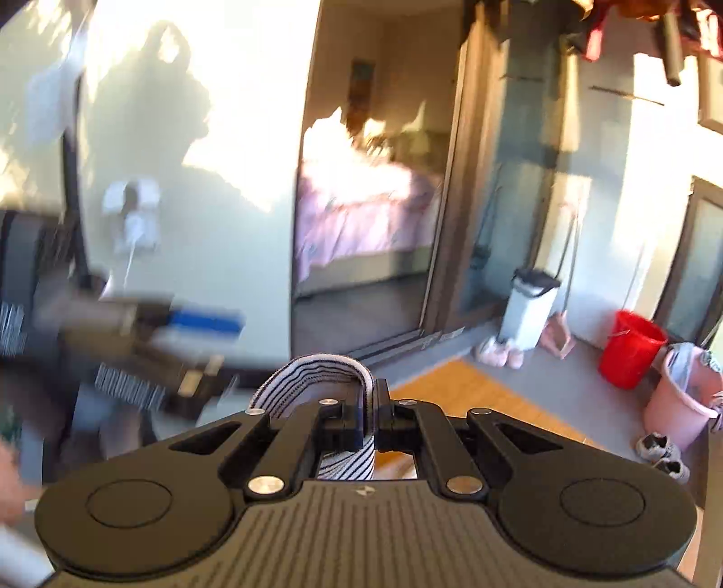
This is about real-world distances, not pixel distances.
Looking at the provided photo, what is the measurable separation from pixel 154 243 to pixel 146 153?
0.564 feet

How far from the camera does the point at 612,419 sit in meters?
1.130

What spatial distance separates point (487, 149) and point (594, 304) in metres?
1.143

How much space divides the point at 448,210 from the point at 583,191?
3.256 ft

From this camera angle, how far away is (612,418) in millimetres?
1141

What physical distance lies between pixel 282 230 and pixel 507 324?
1267 mm

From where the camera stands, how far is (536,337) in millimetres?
1576

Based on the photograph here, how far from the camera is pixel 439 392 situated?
47.5cm

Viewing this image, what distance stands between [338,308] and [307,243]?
372 millimetres

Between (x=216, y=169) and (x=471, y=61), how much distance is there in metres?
1.073

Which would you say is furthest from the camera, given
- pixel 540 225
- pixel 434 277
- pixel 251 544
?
pixel 540 225

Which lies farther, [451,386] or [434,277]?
[434,277]

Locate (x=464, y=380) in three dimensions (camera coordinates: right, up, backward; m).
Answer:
(0.154, -0.113, -0.505)

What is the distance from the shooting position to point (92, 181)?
40.7 cm

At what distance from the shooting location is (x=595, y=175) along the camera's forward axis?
1.469 metres

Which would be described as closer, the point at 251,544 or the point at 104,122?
the point at 251,544

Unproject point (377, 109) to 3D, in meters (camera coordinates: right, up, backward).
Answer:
(0.113, 1.890, -2.813)

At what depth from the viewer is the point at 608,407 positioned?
120.2cm

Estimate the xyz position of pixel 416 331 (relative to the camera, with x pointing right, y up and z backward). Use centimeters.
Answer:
(22.8, -10.7, -151.5)

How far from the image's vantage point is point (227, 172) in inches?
22.83

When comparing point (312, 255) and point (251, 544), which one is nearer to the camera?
point (251, 544)

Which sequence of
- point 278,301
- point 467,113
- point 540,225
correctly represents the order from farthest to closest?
point 540,225, point 467,113, point 278,301

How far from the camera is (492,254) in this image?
188.7 centimetres
